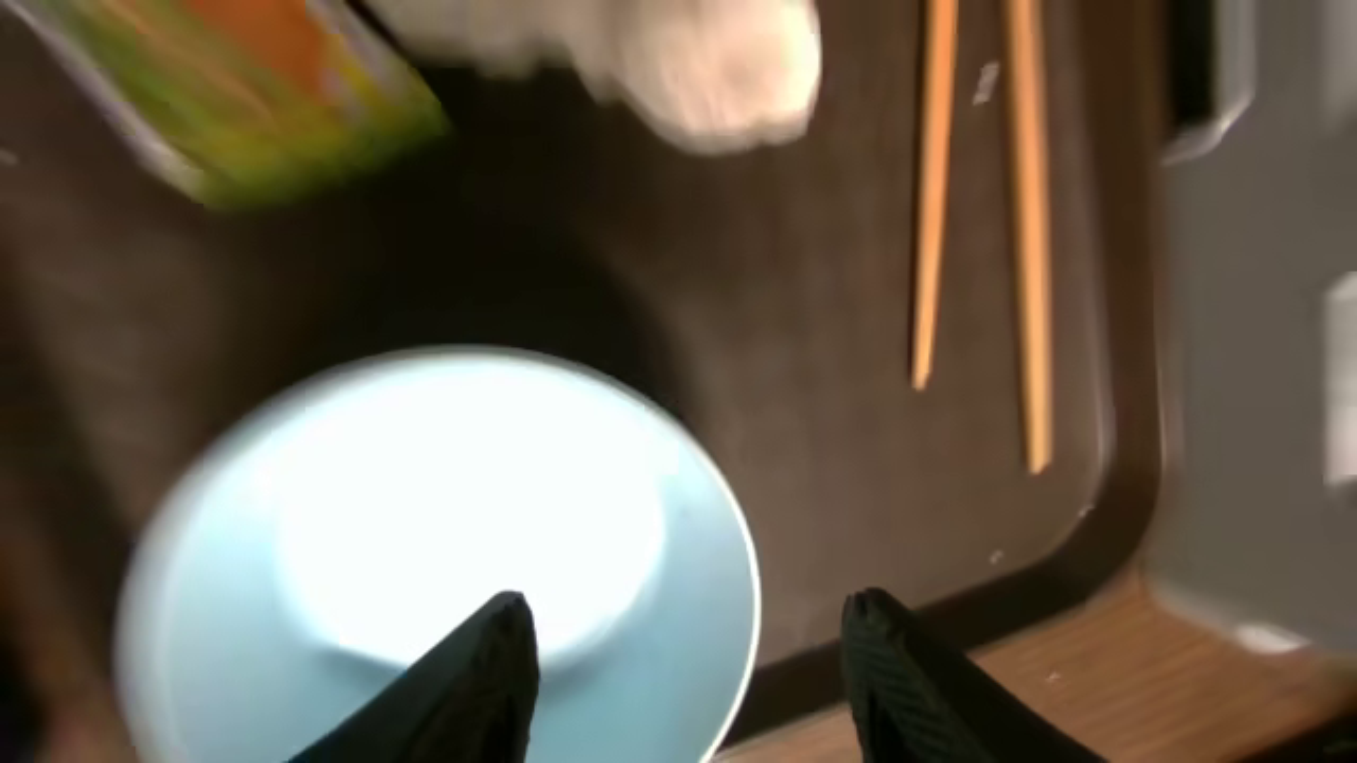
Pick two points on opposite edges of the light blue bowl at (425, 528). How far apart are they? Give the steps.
Actual span ≈ 11.9 cm
Opposite edges: (134, 555), (755, 555)
Span in pixels = 755 - 134 = 621 px
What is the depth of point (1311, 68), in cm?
16.1
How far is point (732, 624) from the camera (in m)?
0.160
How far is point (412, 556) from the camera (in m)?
0.177
